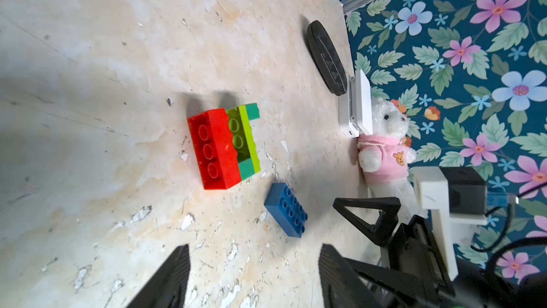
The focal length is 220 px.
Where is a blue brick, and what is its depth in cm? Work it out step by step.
Location: (283, 205)
Edge pixels: (270, 188), (304, 231)
Span in the image = √((304 − 270)² + (231 − 188)²) = 55 px
Actual span ≈ 6.8 cm
Distance from the camera = focal length × actual span / span in the image = 220 × 6.8 / 55 = 27.2 cm
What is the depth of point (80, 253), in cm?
13.1
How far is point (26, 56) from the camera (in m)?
0.128
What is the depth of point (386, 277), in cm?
18.8
